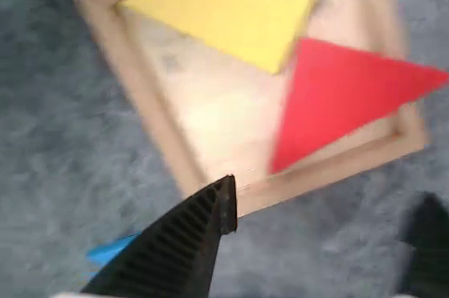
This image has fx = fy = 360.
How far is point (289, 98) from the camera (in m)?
0.171
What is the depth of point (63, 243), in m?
0.187
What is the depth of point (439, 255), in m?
0.089
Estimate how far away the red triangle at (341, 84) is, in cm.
17.8
